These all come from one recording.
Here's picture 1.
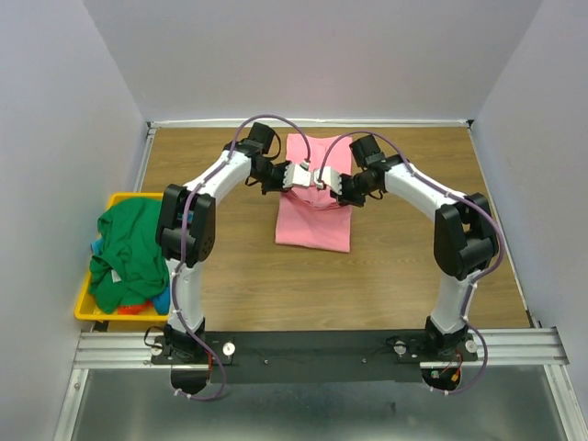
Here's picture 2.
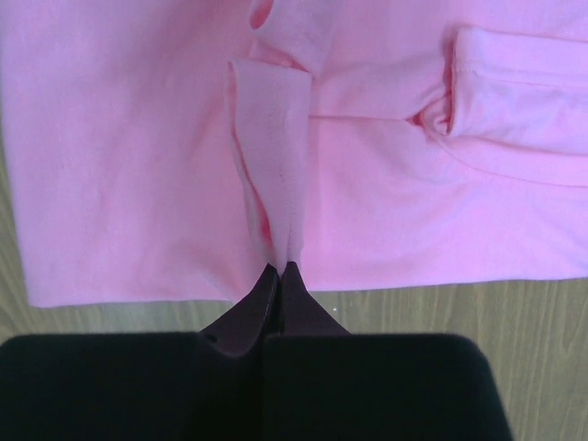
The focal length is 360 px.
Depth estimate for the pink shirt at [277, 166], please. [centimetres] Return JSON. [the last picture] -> {"result_cm": 15.7}
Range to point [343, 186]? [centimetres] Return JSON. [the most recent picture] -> {"result_cm": 18.4}
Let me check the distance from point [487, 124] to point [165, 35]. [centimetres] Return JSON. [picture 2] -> {"result_cm": 16.2}
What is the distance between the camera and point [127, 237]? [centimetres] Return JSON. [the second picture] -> {"result_cm": 18.1}
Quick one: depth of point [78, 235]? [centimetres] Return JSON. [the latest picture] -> {"result_cm": 17.7}
